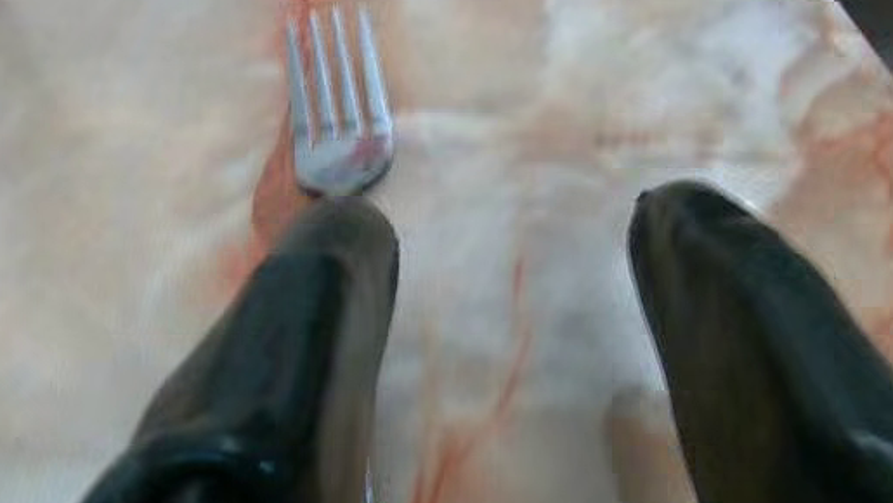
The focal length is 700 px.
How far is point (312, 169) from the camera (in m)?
0.167
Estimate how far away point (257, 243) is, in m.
0.156
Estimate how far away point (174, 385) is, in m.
0.066
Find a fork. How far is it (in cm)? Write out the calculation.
Location: (337, 108)
Opposite edges: (288, 100), (387, 93)
Span in pixels = √((387 - 288)² + (100 - 93)²) = 99 px
Physical span ≈ 2.6 cm
Distance = focal length · physical span / span in pixels = 700 · 2.6 / 99 = 18.4 cm
